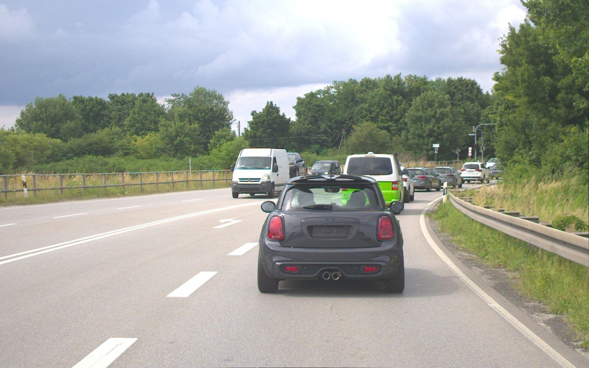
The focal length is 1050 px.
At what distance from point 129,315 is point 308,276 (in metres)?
2.03

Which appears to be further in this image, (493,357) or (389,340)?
(389,340)

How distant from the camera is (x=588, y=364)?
8119 millimetres

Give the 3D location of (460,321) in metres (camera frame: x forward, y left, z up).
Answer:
(10.33, -1.64, -1.38)

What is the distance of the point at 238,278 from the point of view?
47.1 feet

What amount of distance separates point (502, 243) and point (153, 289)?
7126mm

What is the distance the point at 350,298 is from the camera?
40.0 feet

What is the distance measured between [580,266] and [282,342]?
549cm

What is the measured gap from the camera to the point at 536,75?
4489 cm

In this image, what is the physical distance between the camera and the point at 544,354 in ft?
27.9

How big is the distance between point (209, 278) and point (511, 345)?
20.5 ft

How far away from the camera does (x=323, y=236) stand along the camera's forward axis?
38.4ft

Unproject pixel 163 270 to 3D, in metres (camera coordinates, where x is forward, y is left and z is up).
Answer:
(15.43, 1.89, -1.32)

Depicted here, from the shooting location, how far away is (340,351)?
345 inches

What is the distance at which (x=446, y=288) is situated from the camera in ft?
43.2

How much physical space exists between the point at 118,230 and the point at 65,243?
4806 millimetres

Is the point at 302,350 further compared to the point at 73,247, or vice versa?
the point at 73,247

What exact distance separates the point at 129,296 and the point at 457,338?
4.50m

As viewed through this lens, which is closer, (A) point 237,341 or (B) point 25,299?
(A) point 237,341

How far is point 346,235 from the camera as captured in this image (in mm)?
11759

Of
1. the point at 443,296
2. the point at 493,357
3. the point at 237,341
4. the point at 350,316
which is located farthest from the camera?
the point at 443,296

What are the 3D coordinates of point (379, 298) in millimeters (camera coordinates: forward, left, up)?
(12144, -1005, -1357)

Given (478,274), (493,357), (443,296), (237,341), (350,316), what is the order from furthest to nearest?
(478,274), (443,296), (350,316), (237,341), (493,357)
